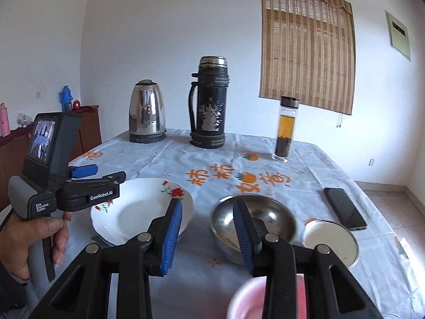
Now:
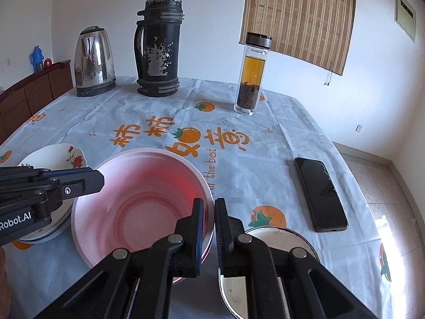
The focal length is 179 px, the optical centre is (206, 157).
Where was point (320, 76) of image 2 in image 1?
[332, 120]
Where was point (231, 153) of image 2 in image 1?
[281, 188]
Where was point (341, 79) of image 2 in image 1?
[351, 119]
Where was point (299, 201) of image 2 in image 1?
[331, 214]
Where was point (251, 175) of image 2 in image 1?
[297, 201]
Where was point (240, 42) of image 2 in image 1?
[259, 95]
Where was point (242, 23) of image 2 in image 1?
[261, 77]
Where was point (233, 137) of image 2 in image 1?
[279, 178]
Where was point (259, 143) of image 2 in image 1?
[297, 181]
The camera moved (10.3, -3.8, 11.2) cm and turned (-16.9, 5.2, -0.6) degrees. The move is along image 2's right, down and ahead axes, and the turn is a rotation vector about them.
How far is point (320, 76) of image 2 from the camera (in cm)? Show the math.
Match in image 1: (332, 120)
Lens distortion: too large to triangulate
Depth by eye ≈ 144.8 cm
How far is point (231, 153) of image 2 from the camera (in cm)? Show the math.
Match in image 1: (281, 188)
Lens distortion: too large to triangulate
Depth by eye ≈ 32.3 cm
